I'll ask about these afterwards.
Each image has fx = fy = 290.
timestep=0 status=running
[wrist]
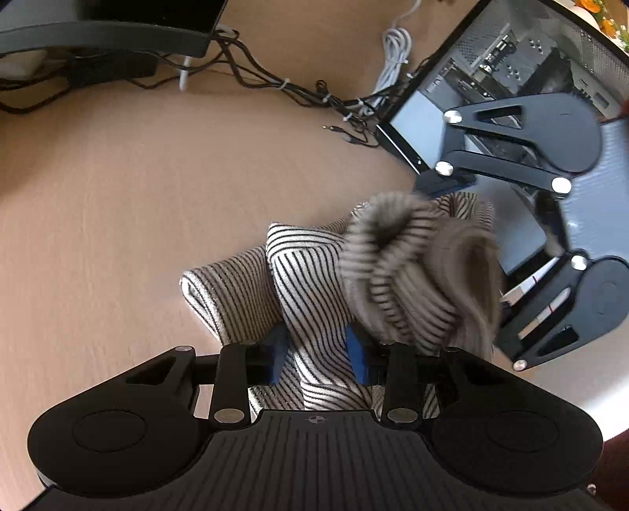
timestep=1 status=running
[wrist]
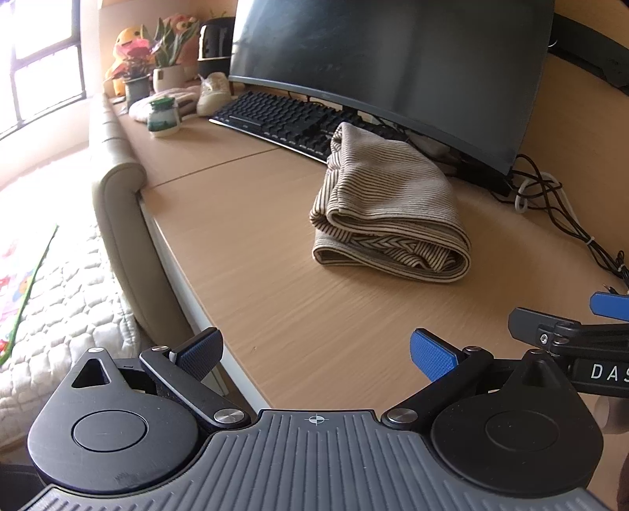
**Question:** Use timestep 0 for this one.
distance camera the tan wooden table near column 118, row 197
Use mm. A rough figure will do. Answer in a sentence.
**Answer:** From where the picture was taken, the tan wooden table near column 118, row 197 is about 158 millimeters away.

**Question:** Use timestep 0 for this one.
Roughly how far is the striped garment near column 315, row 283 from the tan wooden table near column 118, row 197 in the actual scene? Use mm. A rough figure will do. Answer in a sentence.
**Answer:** The tan wooden table near column 118, row 197 lies at a distance from the striped garment near column 315, row 283 of about 140 millimeters.

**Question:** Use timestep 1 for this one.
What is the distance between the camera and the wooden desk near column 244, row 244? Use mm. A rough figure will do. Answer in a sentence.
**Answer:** The wooden desk near column 244, row 244 has a depth from the camera of 291 millimeters.

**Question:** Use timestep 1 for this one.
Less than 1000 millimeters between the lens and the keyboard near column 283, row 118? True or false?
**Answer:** True

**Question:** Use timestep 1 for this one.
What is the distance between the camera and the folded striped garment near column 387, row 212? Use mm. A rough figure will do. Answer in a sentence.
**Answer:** The folded striped garment near column 387, row 212 has a depth from the camera of 240 millimeters.

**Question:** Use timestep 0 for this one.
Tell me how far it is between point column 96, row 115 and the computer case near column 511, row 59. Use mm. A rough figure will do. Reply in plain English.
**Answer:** Straight-line distance, point column 96, row 115 to the computer case near column 511, row 59: 511 millimeters.

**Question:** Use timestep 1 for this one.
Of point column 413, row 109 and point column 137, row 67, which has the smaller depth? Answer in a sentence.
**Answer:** Depth-wise, of point column 413, row 109 and point column 137, row 67, the nearer is point column 413, row 109.

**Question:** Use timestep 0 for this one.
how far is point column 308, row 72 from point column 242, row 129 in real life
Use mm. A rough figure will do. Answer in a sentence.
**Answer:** The distance of point column 242, row 129 from point column 308, row 72 is about 202 millimeters.

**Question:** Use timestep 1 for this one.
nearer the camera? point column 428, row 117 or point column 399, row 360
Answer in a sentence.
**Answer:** Looking at point column 428, row 117 and point column 399, row 360, the camera sits closer to point column 399, row 360.

